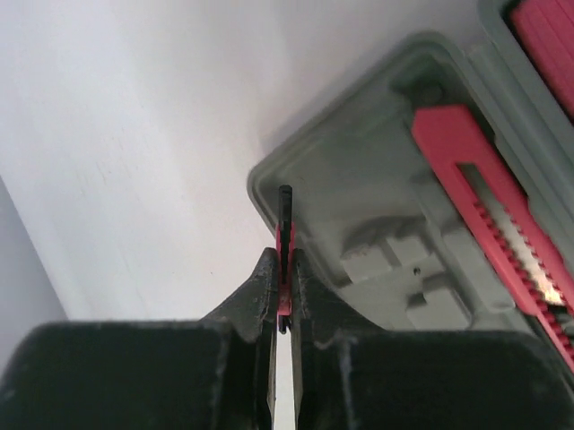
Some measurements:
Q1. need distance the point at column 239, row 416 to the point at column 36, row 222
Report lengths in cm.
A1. 51 cm

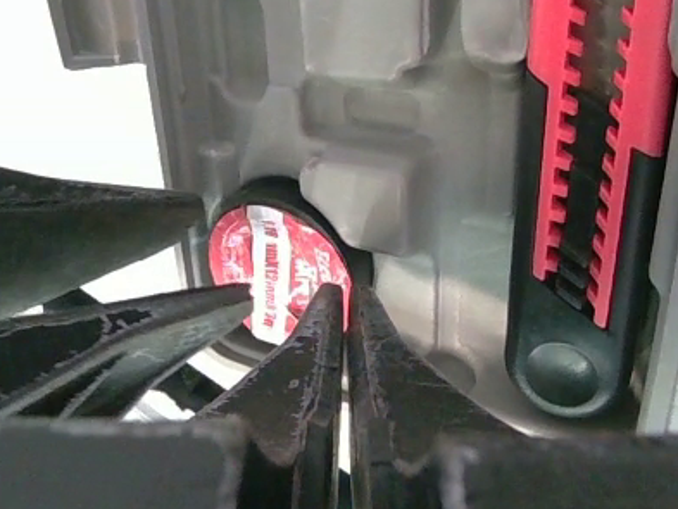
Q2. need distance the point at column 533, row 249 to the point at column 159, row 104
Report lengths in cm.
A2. 10 cm

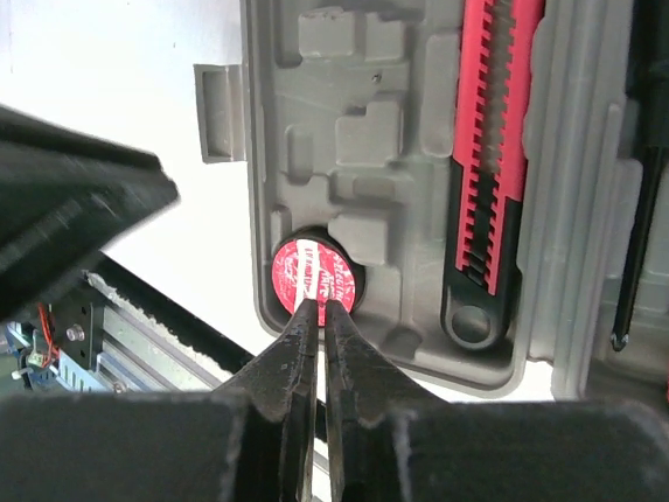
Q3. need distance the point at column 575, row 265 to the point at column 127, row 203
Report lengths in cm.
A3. 15 cm

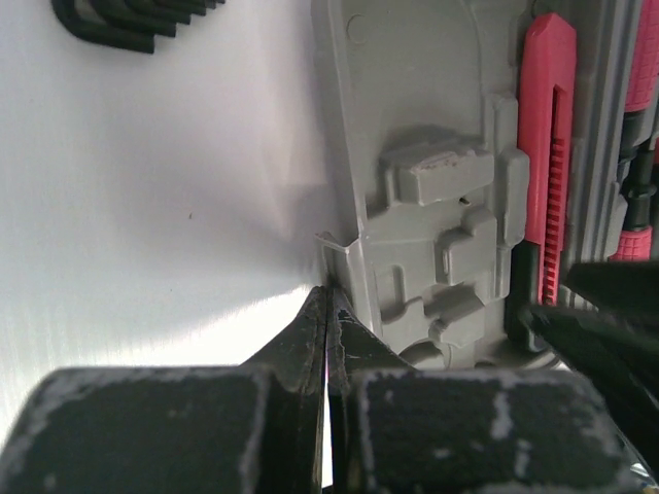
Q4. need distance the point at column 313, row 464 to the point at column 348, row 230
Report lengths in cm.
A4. 8 cm

